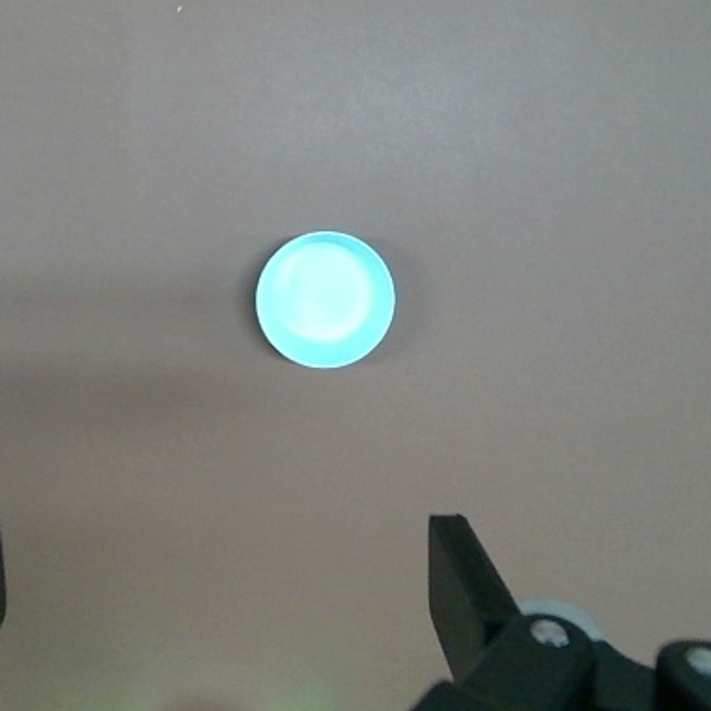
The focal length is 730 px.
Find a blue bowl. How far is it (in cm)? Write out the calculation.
Position in the image: (323, 301)
Endpoints: (254, 300), (396, 300)
Apparent span = 396 - 254 = 142 px
Physical span ≈ 12.5 cm
Distance = focal length · physical span / apparent span = 730 · 12.5 / 142 = 64.3 cm
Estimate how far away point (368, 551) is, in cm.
70.1
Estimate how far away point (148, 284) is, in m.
0.669
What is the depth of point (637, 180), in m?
0.651
